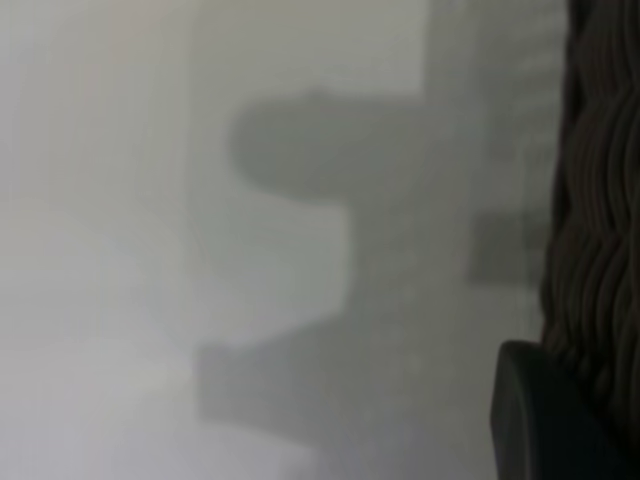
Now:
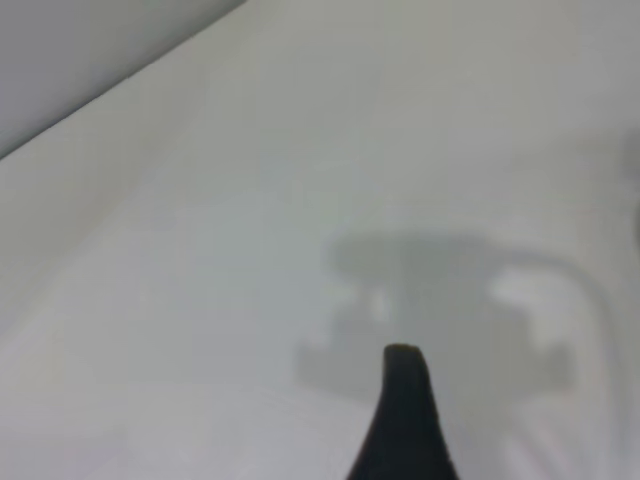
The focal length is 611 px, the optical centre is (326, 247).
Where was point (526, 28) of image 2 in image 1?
out of view
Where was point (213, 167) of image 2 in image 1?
out of view
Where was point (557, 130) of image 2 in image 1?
out of view
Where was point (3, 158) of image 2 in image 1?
out of view
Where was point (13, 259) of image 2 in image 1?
out of view
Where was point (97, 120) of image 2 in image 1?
out of view
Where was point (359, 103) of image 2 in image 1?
out of view
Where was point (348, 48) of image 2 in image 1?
out of view
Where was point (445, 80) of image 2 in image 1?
out of view
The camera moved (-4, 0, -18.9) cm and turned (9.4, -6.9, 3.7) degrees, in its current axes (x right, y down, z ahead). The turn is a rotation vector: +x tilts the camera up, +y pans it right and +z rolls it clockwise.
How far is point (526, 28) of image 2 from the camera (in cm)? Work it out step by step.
In image 1: out of view, so can't triangulate
Depth by eye: about 37.6 cm
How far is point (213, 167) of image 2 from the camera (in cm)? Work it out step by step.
In image 1: out of view, so can't triangulate
Depth by eye: about 40.8 cm
